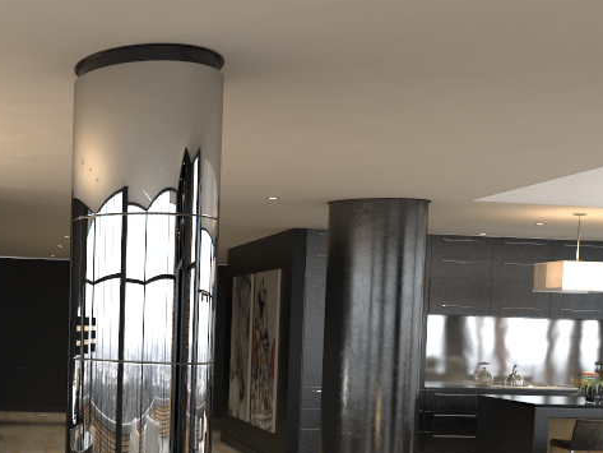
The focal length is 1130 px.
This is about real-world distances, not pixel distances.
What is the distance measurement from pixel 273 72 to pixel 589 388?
6.14 m

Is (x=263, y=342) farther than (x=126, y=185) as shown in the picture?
Yes

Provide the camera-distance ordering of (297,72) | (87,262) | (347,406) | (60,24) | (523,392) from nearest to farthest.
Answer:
1. (60,24)
2. (87,262)
3. (297,72)
4. (347,406)
5. (523,392)

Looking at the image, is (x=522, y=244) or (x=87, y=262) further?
(x=522, y=244)

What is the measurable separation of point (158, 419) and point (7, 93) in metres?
2.00

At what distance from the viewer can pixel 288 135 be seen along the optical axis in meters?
6.63

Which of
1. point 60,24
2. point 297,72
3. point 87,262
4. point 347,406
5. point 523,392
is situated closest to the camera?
point 60,24

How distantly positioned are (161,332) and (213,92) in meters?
0.99

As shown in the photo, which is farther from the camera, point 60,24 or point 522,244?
point 522,244

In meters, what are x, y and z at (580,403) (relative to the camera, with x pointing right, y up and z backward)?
(2.39, -1.53, -9.91)

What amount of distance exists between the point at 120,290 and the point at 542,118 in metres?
2.58

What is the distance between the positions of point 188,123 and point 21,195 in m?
5.76

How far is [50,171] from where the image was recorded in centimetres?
830

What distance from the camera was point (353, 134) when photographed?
21.5 feet

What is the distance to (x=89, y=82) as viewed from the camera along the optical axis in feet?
15.5

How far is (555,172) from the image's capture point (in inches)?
314

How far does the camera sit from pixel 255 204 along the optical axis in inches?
405

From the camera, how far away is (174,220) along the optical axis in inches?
176

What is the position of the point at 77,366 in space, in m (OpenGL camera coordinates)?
(-0.94, -0.58, -4.66)

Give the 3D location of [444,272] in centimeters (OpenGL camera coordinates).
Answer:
(158, -53, -1288)

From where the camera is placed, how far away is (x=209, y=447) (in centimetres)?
460

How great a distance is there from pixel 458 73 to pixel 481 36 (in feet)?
1.99

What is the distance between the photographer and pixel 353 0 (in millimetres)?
3963
